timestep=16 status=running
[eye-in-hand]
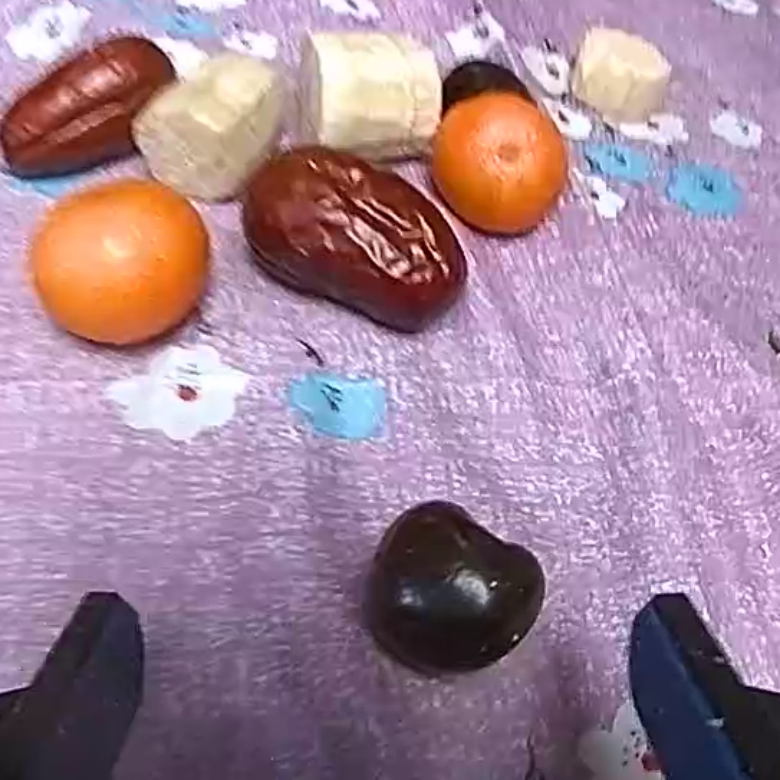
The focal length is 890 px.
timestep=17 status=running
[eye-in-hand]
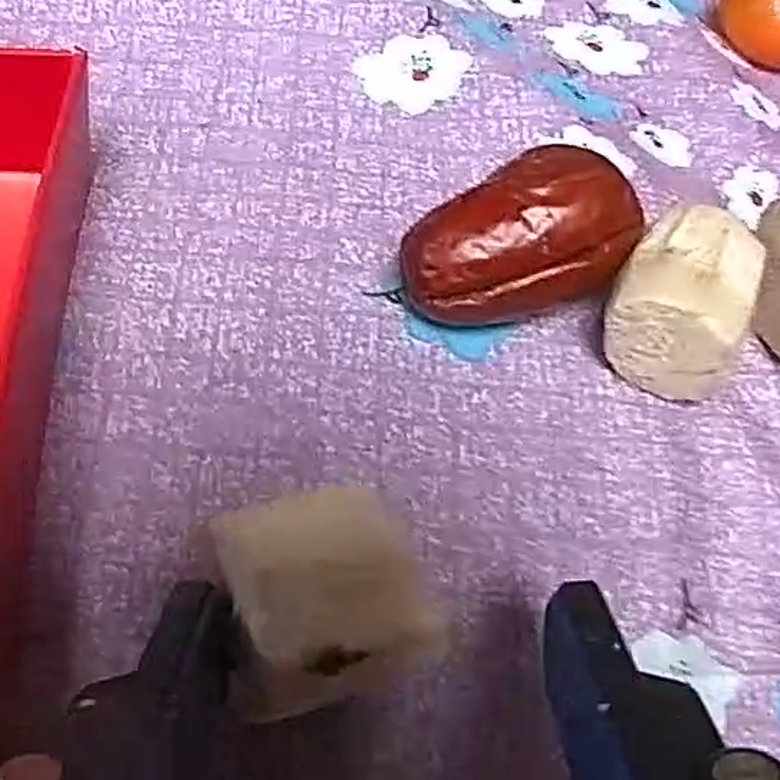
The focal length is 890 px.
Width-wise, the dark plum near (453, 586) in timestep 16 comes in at 0.027 m.
